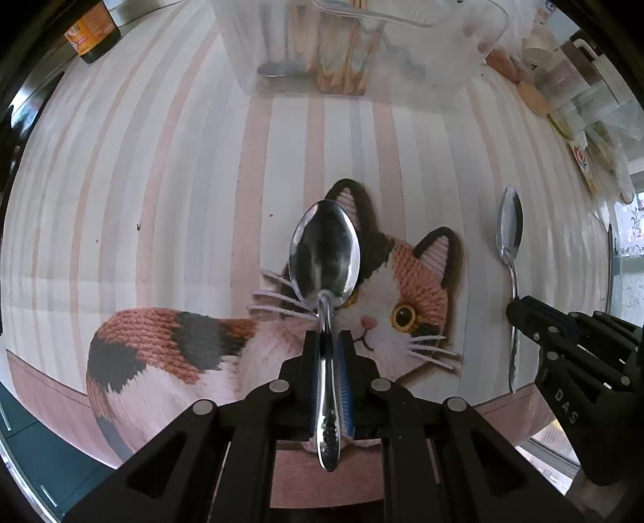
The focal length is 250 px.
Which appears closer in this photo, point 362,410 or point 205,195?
point 362,410

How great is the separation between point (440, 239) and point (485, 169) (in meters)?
0.101

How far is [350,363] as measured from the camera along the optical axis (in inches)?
3.52

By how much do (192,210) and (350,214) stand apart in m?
0.087

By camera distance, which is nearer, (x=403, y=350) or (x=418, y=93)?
(x=403, y=350)

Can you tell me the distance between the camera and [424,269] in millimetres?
143

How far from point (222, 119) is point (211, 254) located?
0.289 feet

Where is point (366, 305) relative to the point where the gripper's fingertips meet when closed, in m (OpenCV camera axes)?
(0.023, -0.017, 0.003)

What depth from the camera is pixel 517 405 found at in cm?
15.2

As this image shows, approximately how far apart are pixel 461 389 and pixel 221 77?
279mm

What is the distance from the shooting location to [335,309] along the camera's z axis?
0.412ft

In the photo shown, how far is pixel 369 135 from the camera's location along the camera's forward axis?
0.147 m

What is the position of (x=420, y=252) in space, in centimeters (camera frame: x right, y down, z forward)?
(5.9, -1.3, 14.3)

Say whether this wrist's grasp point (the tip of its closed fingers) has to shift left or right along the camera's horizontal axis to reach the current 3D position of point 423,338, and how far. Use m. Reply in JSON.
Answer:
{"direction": "right", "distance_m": 0.060}

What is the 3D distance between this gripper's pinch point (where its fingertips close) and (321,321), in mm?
15

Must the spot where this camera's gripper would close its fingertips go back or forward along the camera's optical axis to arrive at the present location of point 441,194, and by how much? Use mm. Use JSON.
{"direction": "forward", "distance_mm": 24}

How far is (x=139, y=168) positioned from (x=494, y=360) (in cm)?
27.4

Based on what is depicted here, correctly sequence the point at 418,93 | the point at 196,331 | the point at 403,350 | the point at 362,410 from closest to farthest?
the point at 362,410 → the point at 196,331 → the point at 403,350 → the point at 418,93

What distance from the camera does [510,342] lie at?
0.501ft

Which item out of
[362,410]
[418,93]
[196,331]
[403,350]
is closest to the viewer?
[362,410]

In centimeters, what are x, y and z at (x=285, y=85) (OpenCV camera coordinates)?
(-2.7, -13.1, 13.5)

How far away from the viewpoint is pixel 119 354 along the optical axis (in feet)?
0.319

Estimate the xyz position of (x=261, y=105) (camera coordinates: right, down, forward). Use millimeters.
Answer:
(-41, -110, 131)

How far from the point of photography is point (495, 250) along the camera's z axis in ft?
0.527

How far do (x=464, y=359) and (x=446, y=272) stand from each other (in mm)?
62

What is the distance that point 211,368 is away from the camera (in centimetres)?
11.2

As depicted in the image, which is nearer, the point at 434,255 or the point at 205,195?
the point at 205,195
